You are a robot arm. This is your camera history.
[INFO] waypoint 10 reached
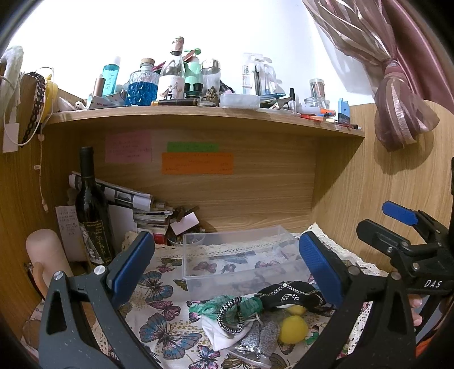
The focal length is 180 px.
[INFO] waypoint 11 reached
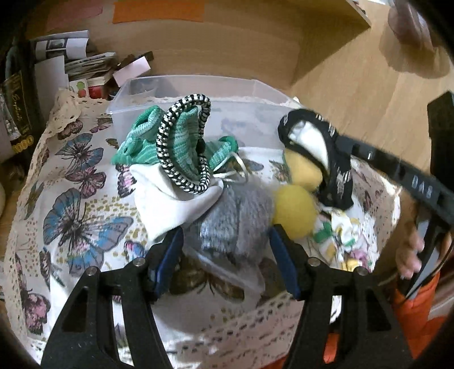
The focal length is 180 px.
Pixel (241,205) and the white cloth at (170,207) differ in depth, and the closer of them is the white cloth at (170,207).
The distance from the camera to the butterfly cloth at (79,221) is 10.8 cm.
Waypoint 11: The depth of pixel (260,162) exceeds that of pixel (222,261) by 10.4 cm.
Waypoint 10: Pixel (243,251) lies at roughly 45.2 cm from the camera.
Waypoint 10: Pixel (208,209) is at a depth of 52.4 cm.
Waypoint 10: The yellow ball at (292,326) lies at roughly 17.4 cm from the camera.
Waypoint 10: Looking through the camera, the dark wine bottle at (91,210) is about 23.8 cm away.
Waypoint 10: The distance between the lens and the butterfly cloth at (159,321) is 19.9 cm.
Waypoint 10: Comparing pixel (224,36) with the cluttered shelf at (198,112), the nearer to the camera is the cluttered shelf at (198,112).
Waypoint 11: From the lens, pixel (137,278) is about 6.0 cm away.
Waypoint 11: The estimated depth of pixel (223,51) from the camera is 34.6 cm.
